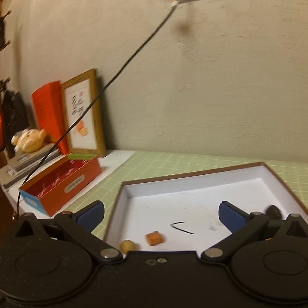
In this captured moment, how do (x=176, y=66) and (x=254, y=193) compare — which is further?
(x=176, y=66)

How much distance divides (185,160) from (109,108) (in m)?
0.378

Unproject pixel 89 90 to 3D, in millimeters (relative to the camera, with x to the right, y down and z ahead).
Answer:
(-252, -247, 619)

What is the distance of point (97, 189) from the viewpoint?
0.457 meters

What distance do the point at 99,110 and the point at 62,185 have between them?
334 mm

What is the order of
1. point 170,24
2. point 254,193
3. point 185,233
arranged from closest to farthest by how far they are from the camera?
1. point 185,233
2. point 254,193
3. point 170,24

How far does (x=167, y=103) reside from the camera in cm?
55.0

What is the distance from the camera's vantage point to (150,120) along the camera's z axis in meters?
0.608

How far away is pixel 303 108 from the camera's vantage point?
0.341 meters

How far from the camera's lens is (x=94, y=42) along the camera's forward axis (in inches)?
22.74

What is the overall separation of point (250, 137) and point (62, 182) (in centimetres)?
53.9

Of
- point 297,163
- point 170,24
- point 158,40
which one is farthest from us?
point 158,40

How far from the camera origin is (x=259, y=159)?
0.444 metres

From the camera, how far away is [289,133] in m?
0.390

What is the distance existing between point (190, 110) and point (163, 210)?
1.056 feet

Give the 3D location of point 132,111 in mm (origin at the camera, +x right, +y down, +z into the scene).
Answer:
(-80, -156, 628)

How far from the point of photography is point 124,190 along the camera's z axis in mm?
386

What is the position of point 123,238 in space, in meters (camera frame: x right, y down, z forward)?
(-0.056, 0.152, 0.290)

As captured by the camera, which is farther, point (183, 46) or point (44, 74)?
point (44, 74)

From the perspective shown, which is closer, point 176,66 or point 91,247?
point 91,247

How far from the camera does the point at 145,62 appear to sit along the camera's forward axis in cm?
52.2

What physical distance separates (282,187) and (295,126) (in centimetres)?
23.1

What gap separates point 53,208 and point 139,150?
0.399 m
